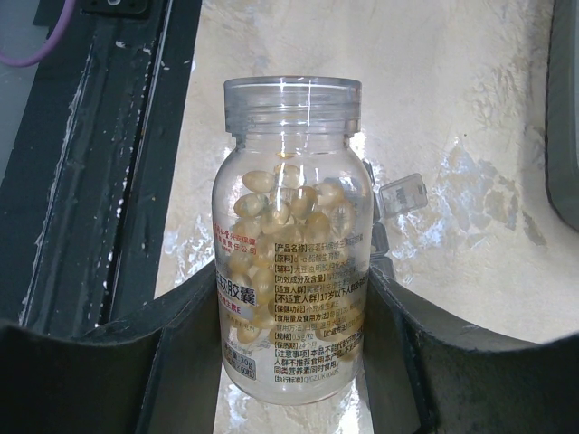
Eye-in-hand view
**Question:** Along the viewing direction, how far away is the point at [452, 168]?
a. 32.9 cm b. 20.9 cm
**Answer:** a. 32.9 cm

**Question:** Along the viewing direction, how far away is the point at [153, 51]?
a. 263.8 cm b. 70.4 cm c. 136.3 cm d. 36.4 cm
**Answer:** d. 36.4 cm

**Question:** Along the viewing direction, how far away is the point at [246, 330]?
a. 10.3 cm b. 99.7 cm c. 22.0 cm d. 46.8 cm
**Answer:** a. 10.3 cm

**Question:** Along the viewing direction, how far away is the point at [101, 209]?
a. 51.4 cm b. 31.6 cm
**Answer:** b. 31.6 cm

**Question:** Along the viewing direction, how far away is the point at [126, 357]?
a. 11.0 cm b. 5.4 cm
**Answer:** b. 5.4 cm

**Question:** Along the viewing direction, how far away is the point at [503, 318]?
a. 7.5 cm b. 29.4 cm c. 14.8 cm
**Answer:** b. 29.4 cm

